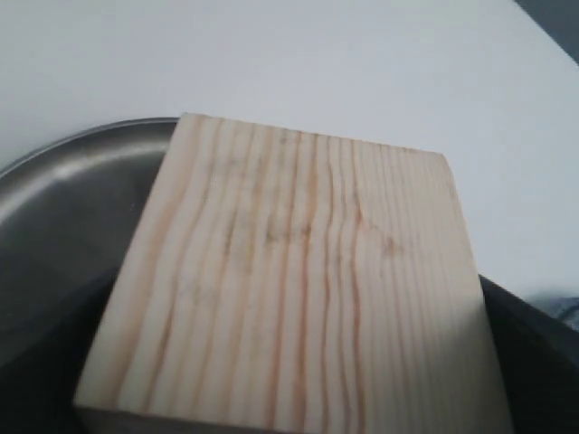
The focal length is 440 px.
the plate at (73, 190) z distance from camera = 25.7 cm
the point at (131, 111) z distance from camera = 29.7 cm
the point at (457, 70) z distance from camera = 37.9 cm
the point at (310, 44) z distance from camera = 35.9 cm
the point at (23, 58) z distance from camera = 29.9 cm
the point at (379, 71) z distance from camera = 36.1 cm
